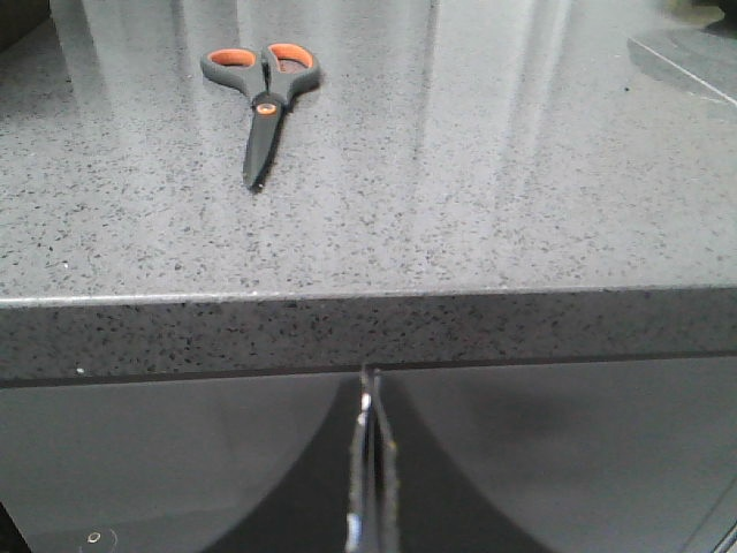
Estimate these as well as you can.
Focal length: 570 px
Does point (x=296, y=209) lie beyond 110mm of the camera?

Yes.

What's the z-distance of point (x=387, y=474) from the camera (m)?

It's 0.079m away.

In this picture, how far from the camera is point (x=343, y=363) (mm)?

Estimated at 235mm.

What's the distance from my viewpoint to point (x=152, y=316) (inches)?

Estimated at 8.4in.

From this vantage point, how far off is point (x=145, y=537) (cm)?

Somewhere near 28.3cm.

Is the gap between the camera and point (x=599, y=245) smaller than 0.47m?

Yes.

